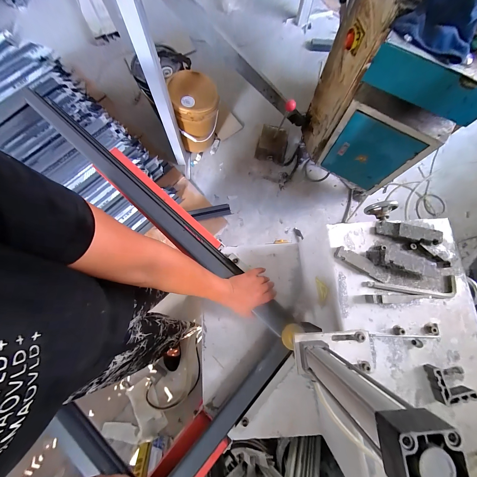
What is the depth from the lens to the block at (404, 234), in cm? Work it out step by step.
Edge pixels: (375, 225), (442, 240)
Physical span parallel to the image plane ~ 14.0 cm
Span in the image = sqrt((442 - 375)**2 + (240 - 225)**2) = 69 px
Focal length ~ 210 px
Distance = focal length * physical span / span in the image = 210 * 14.0 / 69 = 42.6 cm
